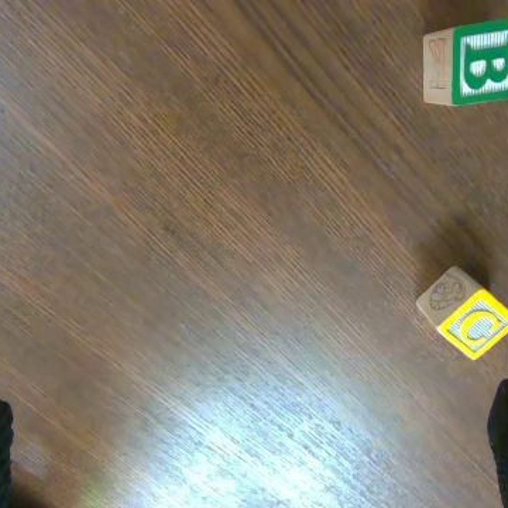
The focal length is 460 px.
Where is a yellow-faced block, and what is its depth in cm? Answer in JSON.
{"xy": [481, 322], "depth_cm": 22.3}
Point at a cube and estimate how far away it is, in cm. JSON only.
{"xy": [476, 54], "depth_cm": 18.0}
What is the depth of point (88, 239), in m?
0.240
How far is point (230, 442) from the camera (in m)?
0.287
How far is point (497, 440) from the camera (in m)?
0.087
